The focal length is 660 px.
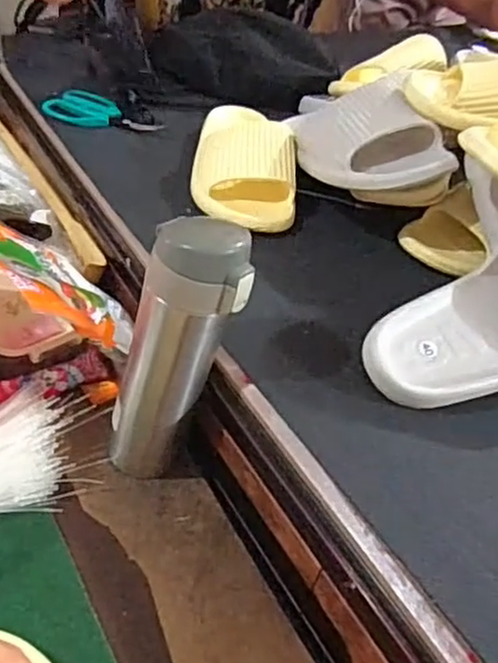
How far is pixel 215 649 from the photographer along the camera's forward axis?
17.98 inches

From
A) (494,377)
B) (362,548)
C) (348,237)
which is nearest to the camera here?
(362,548)

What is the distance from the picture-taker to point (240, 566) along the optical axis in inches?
20.00

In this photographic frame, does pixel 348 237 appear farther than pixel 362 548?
Yes

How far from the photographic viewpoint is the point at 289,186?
2.182 ft

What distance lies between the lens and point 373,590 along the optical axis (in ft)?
1.364

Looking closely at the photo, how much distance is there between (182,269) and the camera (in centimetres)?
43.0

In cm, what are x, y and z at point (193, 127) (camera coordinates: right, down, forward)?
(-6.8, -24.4, 77.4)

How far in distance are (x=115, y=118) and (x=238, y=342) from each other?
390 millimetres

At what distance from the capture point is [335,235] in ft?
2.171

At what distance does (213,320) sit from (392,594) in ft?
0.669

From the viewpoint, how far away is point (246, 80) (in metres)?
0.860

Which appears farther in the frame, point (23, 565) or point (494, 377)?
point (494, 377)

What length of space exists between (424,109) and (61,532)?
1.572 feet

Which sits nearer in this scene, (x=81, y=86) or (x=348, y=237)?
(x=348, y=237)

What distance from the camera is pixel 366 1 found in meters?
1.574

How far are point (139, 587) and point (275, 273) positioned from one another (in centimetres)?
29.3

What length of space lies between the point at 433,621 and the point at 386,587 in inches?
1.20

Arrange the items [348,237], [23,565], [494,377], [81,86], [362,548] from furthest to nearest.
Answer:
[81,86] > [348,237] > [494,377] > [23,565] > [362,548]

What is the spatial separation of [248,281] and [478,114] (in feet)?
0.992

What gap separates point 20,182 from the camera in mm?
800

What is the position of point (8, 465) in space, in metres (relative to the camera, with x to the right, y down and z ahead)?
(-0.184, 0.103, 0.489)

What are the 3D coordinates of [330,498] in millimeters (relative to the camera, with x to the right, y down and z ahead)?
(51, 108, 441)
